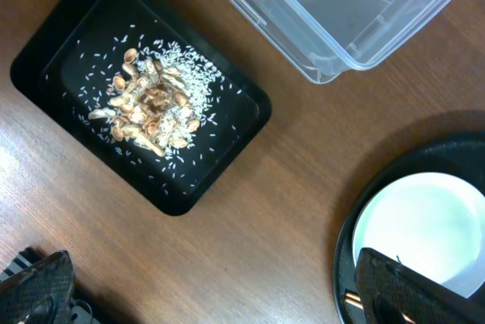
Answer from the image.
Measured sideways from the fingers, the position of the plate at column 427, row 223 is 11.0 inches right.
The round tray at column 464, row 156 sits 17.0 inches from the gripper's fingertips.
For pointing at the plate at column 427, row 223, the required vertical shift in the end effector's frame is down.
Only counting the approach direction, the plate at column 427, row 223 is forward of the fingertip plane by 9.5 inches.
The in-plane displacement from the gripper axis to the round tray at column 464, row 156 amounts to 12.7 inches right and 3.4 inches down.
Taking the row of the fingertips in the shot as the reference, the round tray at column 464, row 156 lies above it.
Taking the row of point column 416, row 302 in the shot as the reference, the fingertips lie above it.
